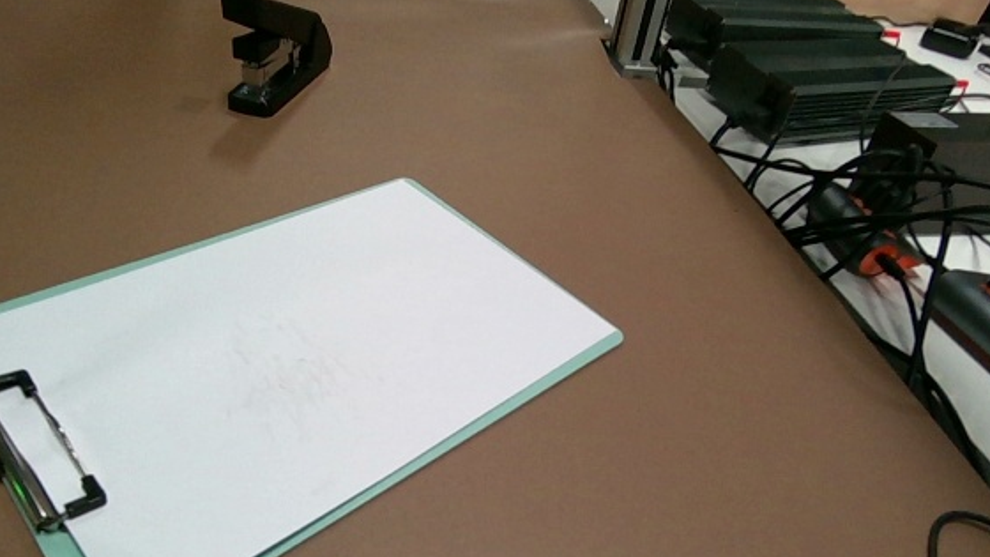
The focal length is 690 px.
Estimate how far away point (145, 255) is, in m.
0.414
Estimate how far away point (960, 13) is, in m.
1.111
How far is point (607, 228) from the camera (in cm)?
51.2
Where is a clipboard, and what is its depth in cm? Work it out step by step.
Pixel: (382, 331)
Edges: (15, 498), (488, 235)
Size in the image = √((488 − 15)² + (498 − 235)²) = 541 px
Physical size ≈ 30.8 cm
Depth = focal length × physical size ÷ size in the image = 690 × 30.8 ÷ 541 = 39.3 cm
